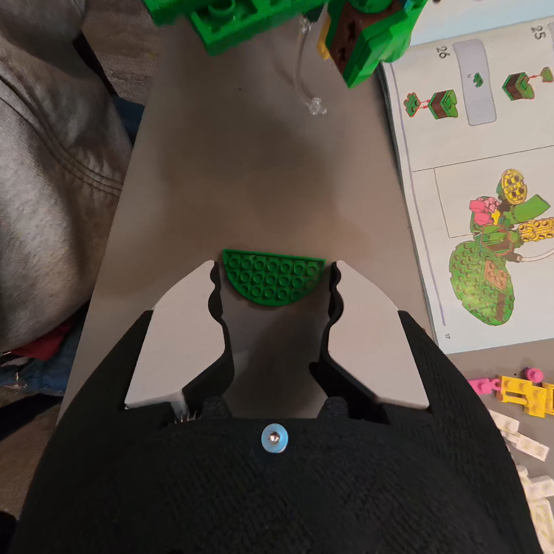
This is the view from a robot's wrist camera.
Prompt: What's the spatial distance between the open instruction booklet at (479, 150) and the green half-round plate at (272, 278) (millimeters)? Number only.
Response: 152

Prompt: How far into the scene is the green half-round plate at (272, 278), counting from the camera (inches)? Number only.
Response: 5.6

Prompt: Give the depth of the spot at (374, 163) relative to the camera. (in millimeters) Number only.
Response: 150

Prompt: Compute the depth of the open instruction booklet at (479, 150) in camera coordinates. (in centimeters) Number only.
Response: 14.5

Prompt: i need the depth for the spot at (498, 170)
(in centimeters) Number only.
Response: 14.4

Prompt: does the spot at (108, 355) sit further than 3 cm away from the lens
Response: Yes.

